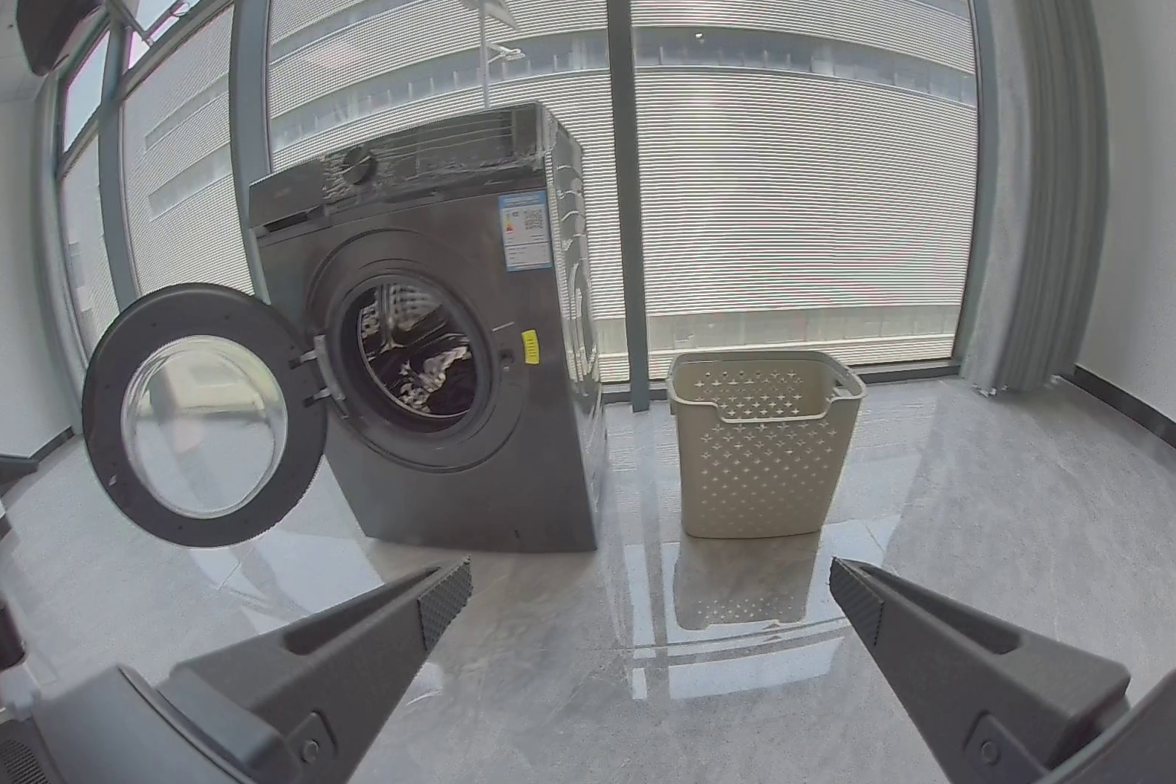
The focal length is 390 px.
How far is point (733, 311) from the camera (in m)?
1.37
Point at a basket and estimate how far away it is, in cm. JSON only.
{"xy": [766, 423], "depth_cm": 66.5}
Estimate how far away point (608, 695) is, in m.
0.49
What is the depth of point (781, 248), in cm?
128.1
